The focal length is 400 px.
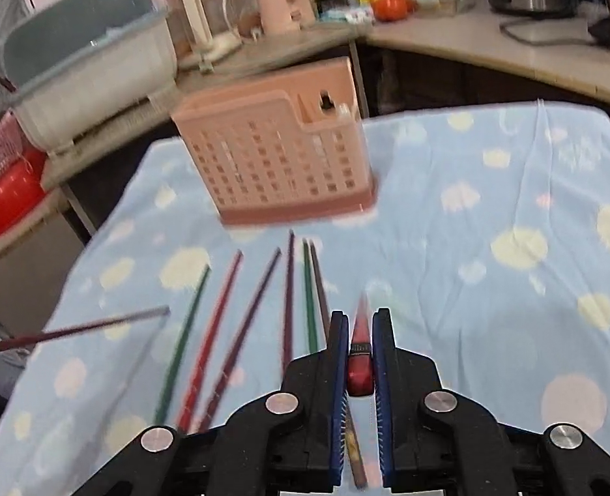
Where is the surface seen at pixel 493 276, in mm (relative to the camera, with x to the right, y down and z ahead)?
(152, 24, 303)

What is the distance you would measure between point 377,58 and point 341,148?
0.770 meters

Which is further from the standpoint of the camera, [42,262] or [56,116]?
[42,262]

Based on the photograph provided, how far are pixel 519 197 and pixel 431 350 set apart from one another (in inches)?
7.44

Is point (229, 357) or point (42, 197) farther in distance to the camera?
point (42, 197)

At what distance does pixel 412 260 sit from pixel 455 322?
0.254ft

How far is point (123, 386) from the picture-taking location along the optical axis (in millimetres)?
338

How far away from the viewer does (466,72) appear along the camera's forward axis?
0.801 meters

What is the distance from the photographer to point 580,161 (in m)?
0.357

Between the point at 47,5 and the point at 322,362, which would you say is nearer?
the point at 322,362

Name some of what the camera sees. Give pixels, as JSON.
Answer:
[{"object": "red chopstick", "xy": [360, 341]}]

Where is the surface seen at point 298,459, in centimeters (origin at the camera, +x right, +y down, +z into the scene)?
(-0.2, 3.8, 6.6)

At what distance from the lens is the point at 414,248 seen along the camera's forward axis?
0.357m

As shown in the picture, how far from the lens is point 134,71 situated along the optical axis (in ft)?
2.475

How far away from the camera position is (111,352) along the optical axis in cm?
37.3

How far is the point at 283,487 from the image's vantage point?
64 millimetres

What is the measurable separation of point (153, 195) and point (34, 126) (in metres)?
0.409

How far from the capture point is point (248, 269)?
407 mm
